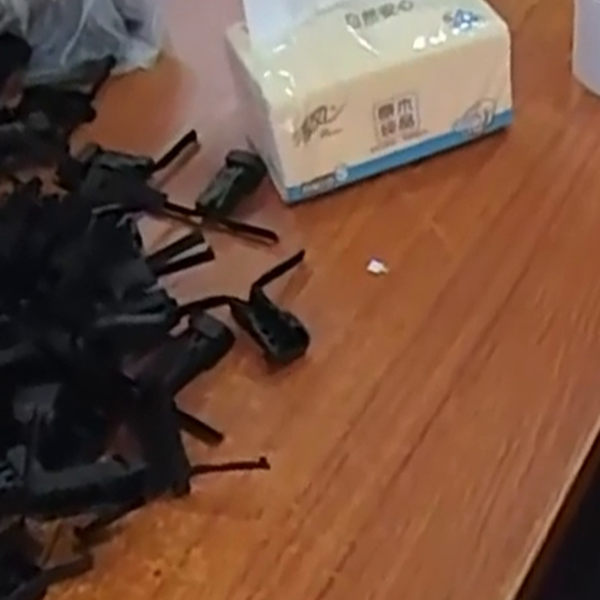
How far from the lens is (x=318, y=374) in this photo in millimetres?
461

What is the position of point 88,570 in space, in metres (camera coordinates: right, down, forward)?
(-0.083, 0.106, 0.410)

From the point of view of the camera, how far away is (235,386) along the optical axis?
0.467m

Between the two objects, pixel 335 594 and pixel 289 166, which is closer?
pixel 335 594

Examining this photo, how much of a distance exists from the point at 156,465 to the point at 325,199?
0.182 m

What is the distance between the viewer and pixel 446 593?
38.1cm

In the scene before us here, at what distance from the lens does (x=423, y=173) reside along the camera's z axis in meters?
0.549

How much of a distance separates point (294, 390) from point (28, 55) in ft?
1.059

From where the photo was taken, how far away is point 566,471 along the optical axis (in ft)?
1.336

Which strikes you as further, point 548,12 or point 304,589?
point 548,12

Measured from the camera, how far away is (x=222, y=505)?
42.3 centimetres

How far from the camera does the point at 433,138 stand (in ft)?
1.776

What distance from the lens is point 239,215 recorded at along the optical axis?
0.536 meters

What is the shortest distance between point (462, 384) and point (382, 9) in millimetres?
202

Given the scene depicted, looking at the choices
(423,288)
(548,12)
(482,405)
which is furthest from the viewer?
(548,12)

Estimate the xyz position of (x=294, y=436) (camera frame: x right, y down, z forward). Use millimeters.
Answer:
(-2, 58, 438)

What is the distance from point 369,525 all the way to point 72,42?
374 millimetres

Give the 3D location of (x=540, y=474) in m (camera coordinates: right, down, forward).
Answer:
(0.097, 0.070, 0.405)

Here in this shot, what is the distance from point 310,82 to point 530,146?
128 mm

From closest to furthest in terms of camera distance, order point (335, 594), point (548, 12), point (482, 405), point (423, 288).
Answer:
point (335, 594) < point (482, 405) < point (423, 288) < point (548, 12)

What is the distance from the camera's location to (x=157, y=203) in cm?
54.7

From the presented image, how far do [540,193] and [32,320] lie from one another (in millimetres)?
252

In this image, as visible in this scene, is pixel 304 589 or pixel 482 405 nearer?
pixel 304 589
